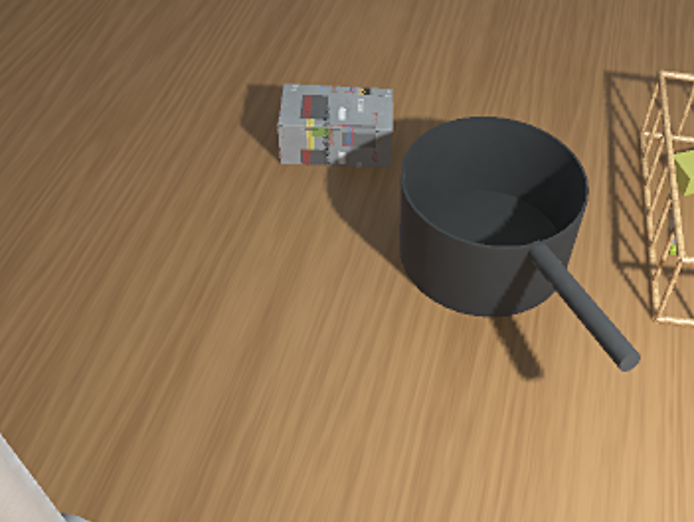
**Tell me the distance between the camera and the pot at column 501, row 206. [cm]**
105.4

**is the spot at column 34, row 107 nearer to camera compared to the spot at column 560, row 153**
no

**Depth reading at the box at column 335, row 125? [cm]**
105.9

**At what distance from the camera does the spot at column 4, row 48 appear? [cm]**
125.2

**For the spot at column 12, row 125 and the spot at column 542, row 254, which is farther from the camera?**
spot at column 12, row 125

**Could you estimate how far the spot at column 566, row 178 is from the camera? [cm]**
97.7

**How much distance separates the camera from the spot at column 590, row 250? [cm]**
101.3

